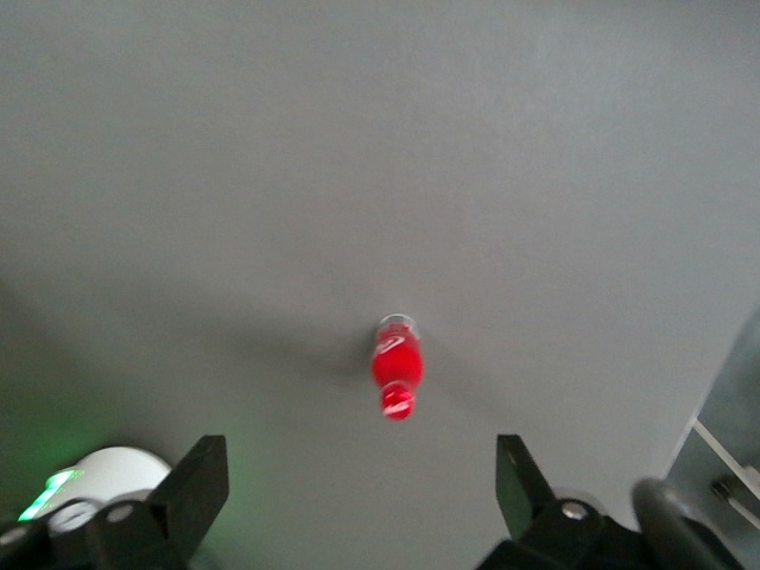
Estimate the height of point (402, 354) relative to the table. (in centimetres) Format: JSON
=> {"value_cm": 10.5}
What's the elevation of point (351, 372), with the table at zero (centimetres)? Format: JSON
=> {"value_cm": 0.0}
